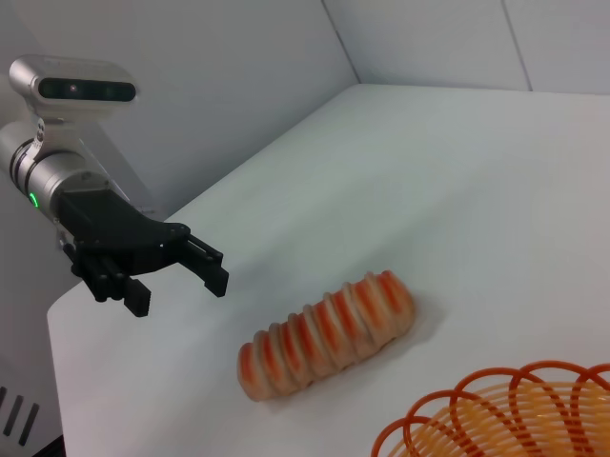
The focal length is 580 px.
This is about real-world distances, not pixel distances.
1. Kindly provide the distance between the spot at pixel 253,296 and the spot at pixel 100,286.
23.2cm.
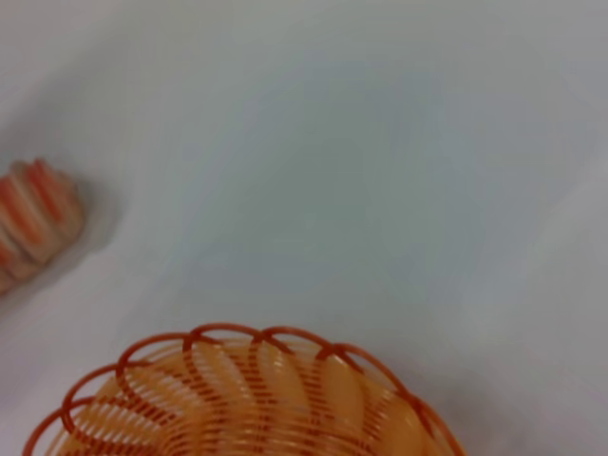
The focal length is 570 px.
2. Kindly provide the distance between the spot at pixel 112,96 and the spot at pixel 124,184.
8.4cm.
